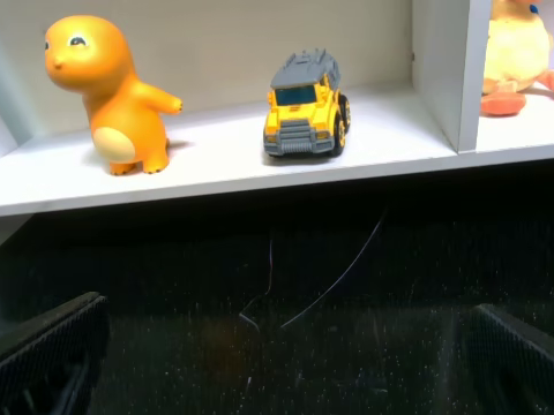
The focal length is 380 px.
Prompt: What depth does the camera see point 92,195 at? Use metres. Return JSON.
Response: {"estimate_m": 0.334}

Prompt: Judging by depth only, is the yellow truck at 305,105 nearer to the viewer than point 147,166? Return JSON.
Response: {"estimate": true}

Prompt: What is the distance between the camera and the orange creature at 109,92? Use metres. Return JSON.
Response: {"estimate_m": 0.303}

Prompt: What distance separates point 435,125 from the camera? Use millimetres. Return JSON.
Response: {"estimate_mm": 322}

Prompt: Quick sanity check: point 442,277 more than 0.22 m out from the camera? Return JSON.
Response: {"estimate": true}

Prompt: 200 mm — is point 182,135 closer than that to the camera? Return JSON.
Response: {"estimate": false}

